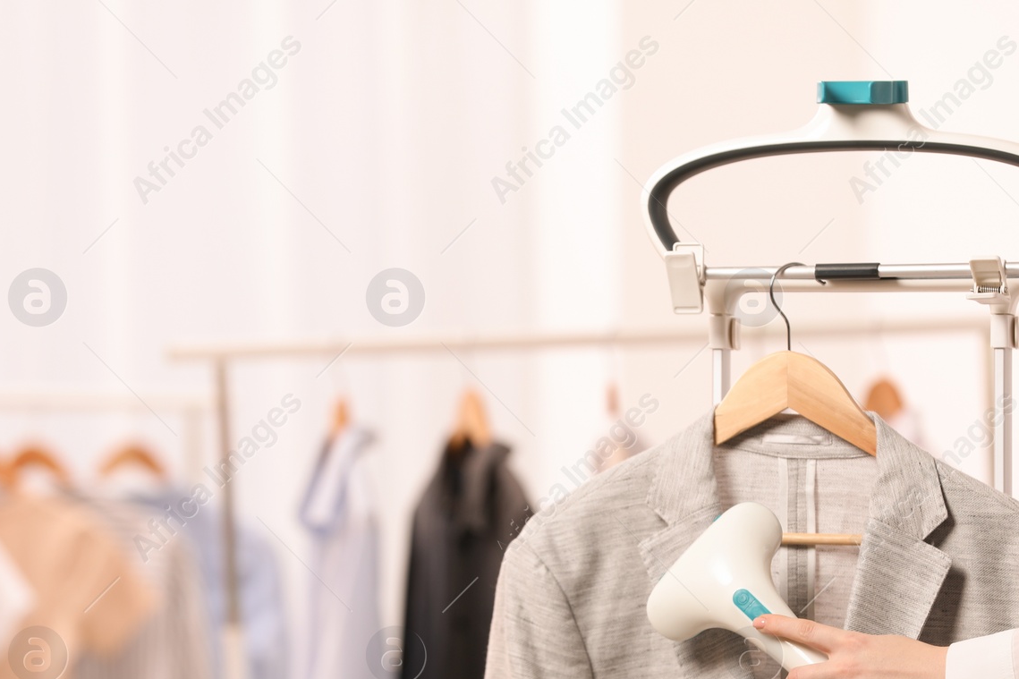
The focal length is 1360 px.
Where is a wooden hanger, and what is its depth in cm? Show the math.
Location: (801, 398)
Edges: (772, 281), (861, 541)
Apparent size = √((861 − 772)² + (541 − 281)²) = 275 px
Real size ≈ 21.8 cm
Depth = focal length × real size ÷ apparent size = 1360 × 21.8 ÷ 275 = 107.8 cm
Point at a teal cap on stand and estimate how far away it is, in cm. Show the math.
Location: (865, 92)
Edges: (819, 92), (908, 92)
Apparent size = 908 − 819 = 89 px
Real size ≈ 6.8 cm
Depth = focal length × real size ÷ apparent size = 1360 × 6.8 ÷ 89 = 103.9 cm
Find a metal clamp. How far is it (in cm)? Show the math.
Location: (995, 301)
Edges: (982, 259), (1011, 346)
Apparent size = √((1011 − 982)² + (346 − 259)²) = 92 px
Real size ≈ 7.1 cm
Depth = focal length × real size ÷ apparent size = 1360 × 7.1 ÷ 92 = 105.0 cm
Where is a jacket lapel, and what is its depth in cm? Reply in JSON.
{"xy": [872, 610], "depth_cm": 99.8}
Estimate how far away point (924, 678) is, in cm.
93.2
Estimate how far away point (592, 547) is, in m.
1.05
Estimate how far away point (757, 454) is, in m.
1.10
